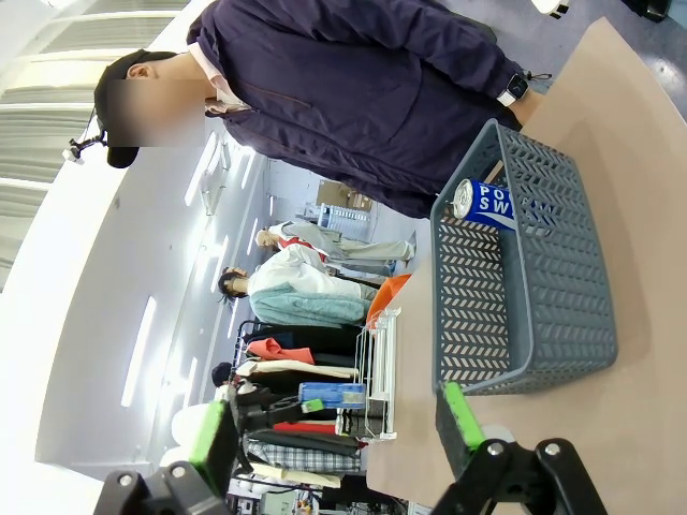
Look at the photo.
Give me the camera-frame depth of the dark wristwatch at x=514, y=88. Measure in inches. 23.5 inches
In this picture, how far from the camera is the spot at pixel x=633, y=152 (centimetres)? 36.6 centimetres
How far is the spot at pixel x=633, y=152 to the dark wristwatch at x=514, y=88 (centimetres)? 29.5 centimetres
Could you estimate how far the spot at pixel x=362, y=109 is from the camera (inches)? 26.8 inches
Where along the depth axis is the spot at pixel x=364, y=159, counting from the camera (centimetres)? 76.2 centimetres
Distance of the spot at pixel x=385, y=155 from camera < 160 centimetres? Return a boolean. True
